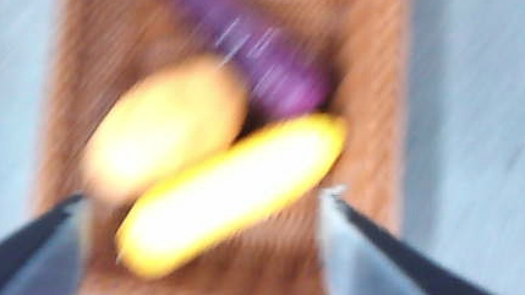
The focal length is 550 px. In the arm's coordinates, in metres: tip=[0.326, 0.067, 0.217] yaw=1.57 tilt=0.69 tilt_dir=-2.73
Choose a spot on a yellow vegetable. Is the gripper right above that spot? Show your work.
Yellow vegetable: pixel (249, 181)
Spot straight below the gripper: (319, 228)
Offset right in the image ≈ -0.030 m
Offset up in the image ≈ 0.022 m
Image right, in the arm's axes = (cos(yaw), sin(yaw)) = (cos(1.57), sin(1.57)) = (0.001, 1.000)
Image up, in the arm's axes = (-sin(yaw), cos(yaw)) = (-1.000, 0.001)
Move = offset right × image right + offset up × image up = -0.030 × (0.001, 1.000) + 0.022 × (-1.000, 0.001) = (-0.022, -0.030) m
Target = tip + move = (0.326, 0.067) + (-0.022, -0.030) = (0.304, 0.037) m
Distance to move = √((-0.022)² + (-0.030)²) = 0.037 m
Lined up (within 0.02 m)? 0.037 ≥ 0.02, so no
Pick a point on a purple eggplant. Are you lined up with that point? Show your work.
Purple eggplant: pixel (290, 83)
Spot straight below the gripper: (319, 228)
Offset right in the image ≈ -0.006 m
Offset up in the image ≈ 0.073 m
Image right, in the arm's axes = (cos(yaw), sin(yaw)) = (cos(1.57), sin(1.57)) = (0.001, 1.000)
Image up, in the arm's axes = (-sin(yaw), cos(yaw)) = (-1.000, 0.001)
Move = offset right × image right + offset up × image up = -0.006 × (0.001, 1.000) + 0.073 × (-1.000, 0.001) = (-0.073, -0.006) m
Target = tip + move = (0.326, 0.067) + (-0.073, -0.006) = (0.253, 0.061) m
Distance to move = √((-0.073)² + (-0.006)²) = 0.073 m
Lined up (within 0.02 m)? 0.073 ≥ 0.02, so no
